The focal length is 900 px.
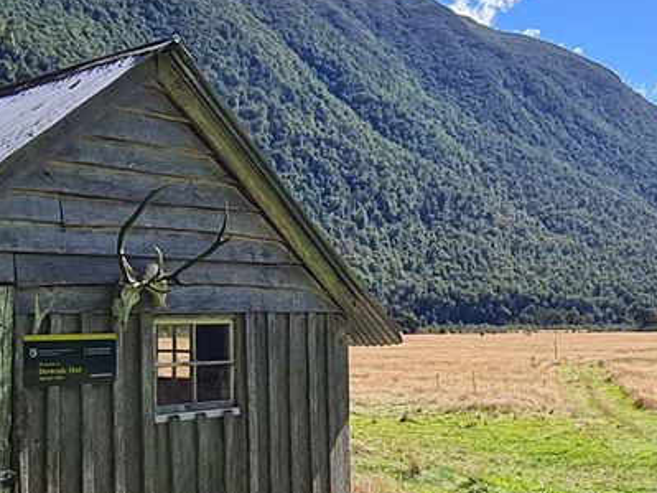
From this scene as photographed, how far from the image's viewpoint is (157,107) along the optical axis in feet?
27.7

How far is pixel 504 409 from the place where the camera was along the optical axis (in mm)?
28842

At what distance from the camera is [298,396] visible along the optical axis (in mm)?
9526

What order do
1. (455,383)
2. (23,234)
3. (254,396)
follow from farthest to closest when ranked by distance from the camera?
1. (455,383)
2. (254,396)
3. (23,234)

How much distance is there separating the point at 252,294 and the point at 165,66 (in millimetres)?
2372

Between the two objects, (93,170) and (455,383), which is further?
(455,383)

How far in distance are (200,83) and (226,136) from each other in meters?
0.63

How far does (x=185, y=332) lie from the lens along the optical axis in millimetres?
8954

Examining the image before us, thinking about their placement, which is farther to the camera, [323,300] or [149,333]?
[323,300]

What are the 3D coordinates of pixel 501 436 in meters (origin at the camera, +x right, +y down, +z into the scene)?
(4.42, 4.86, 22.85)

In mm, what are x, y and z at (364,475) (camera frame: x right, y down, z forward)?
(596, 3773, 14689)

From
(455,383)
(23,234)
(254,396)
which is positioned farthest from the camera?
(455,383)

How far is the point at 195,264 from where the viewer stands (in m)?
8.54

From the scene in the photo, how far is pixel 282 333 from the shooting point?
30.8ft

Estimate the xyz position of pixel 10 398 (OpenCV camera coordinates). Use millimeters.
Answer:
(-2528, 1213, 7173)

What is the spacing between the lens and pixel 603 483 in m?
15.9

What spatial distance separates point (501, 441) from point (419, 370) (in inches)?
1106

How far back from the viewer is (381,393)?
117 feet

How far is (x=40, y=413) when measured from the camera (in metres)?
7.35

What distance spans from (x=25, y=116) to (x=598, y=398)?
1207 inches

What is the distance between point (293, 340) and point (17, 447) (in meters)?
3.24

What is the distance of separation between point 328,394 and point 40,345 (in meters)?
3.52

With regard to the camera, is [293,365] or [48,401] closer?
[48,401]
